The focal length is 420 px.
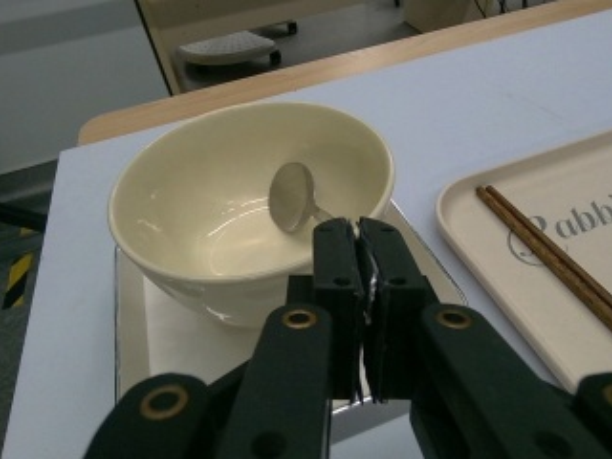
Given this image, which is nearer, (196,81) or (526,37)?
(526,37)

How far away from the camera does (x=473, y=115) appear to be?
12.26 inches

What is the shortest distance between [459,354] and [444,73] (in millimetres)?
350

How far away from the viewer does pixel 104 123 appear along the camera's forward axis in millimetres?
409

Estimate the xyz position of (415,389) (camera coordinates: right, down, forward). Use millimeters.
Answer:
(21, 31, 80)

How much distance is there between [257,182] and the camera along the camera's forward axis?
0.237 meters

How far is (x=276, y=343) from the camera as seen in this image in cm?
6.6

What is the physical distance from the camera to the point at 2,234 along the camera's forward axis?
4.058 ft

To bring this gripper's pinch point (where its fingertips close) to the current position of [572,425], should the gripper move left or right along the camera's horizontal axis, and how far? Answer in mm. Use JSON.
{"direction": "right", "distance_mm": 21}

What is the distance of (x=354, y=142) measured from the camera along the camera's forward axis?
202 millimetres

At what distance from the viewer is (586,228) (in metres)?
0.220

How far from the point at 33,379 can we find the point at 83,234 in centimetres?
9.8

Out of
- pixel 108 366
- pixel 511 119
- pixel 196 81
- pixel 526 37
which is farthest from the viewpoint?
pixel 196 81

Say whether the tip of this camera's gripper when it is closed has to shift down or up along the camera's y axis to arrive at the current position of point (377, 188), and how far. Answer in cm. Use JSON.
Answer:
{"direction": "up", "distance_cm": 2.6}

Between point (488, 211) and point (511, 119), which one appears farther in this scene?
point (511, 119)

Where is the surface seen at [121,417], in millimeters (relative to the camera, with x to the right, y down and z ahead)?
(-24, 24, 53)

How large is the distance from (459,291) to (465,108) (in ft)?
0.614

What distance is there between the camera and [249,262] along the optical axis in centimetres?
22.5

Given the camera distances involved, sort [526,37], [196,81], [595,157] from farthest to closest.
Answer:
[196,81], [526,37], [595,157]

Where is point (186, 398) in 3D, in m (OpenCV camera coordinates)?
(-0.016, 0.023, 0.057)

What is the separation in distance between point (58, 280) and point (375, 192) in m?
0.188

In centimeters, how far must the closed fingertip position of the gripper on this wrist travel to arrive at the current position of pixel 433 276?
9.9

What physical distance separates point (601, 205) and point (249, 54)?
166.5cm

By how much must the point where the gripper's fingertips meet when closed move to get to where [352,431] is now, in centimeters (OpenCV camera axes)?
(0.8, 7.3, 5.1)

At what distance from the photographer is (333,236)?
0.107 metres

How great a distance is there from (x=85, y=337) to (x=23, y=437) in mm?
48

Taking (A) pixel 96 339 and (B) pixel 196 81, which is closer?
(A) pixel 96 339
